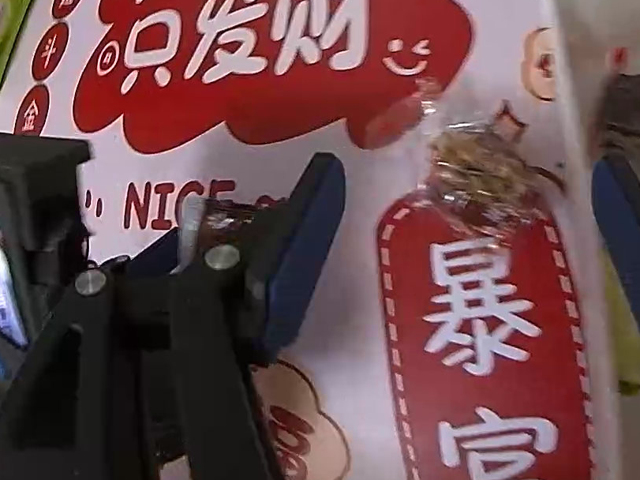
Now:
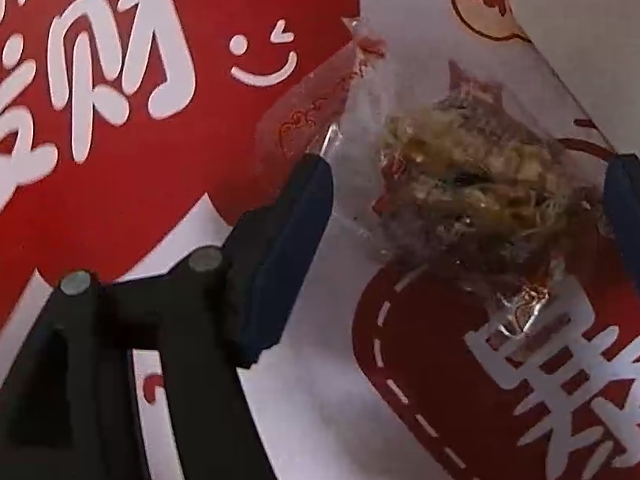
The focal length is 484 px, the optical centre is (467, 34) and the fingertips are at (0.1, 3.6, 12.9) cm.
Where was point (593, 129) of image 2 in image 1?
[562, 170]
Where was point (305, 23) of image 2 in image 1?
[437, 47]
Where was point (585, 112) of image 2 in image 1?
[564, 159]
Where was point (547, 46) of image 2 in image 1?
[558, 112]
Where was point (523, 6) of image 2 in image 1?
[558, 86]
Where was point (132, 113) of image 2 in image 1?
[320, 60]
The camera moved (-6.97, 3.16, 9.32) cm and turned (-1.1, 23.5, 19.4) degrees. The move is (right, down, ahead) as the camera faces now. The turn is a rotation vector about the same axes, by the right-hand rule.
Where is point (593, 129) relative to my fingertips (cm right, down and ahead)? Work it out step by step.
Same point in image 1: (562, 170)
Lens distortion: small
With the camera's turn undone = (562, 170) rotated by (1.1, -23.5, -19.4) degrees = (403, 153)
Shift in x = 403 − 593 = -190 px
Pixels from centre = 403 − 467 = -64 px
Depth = (focal length × move right − pixels from centre × move ahead) ÷ shift = (484 × (-6.97) − (-64) × 9.32) ÷ (-190) = (-3373.48 − (-596.48)) ÷ (-190) = -2777 ÷ (-190) = 14.6 cm
Right of the camera ≈ 3.9 cm
Down from the camera ≈ 3.0 cm
From the fingertips = (right, down, depth) − fingertips = (3.9, 3.0, 14.6) − (0.1, 3.6, 12.9) = (3.8, -0.6, 1.7) cm
Between the fingers? no
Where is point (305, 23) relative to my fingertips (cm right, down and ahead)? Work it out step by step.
Same point in image 1: (437, 47)
Lens distortion: too large to triangulate
Estimated depth ≈ 16.6 cm
Right of the camera ≈ -5.8 cm
Down from the camera ≈ -0.4 cm
From the fingertips = (right, down, depth) − fingertips = (-5.8, -0.4, 16.6) − (0.1, 3.6, 12.9) = (-5.9, -4.0, 3.7) cm
Between the fingers? no
